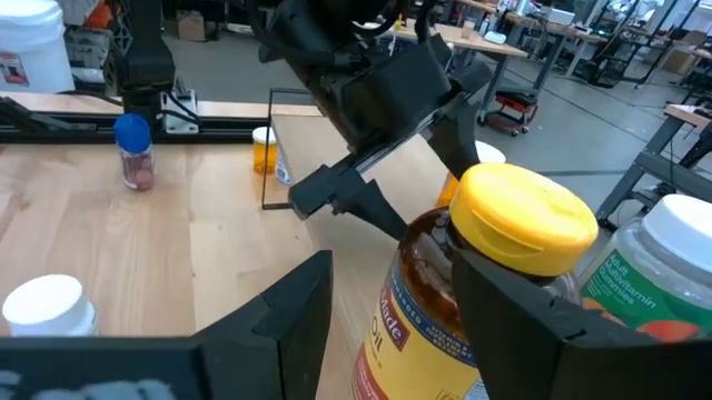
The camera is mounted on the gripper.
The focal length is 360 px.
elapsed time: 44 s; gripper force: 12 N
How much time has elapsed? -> 44 seconds have elapsed.
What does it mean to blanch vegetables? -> Boil briefly, then cool in ice water
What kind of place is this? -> It looks like a robotics lab or workshop with several workbenches.
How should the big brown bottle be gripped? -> Grip it firmly around the body and keep it upright, rather than lifting it by the lid.
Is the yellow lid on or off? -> On, closed
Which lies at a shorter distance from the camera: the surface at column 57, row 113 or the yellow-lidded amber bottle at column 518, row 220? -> yellow-lidded amber bottle at column 518, row 220
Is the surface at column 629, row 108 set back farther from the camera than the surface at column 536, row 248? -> Yep.
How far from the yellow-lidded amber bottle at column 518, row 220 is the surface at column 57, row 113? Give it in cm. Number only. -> 70.7
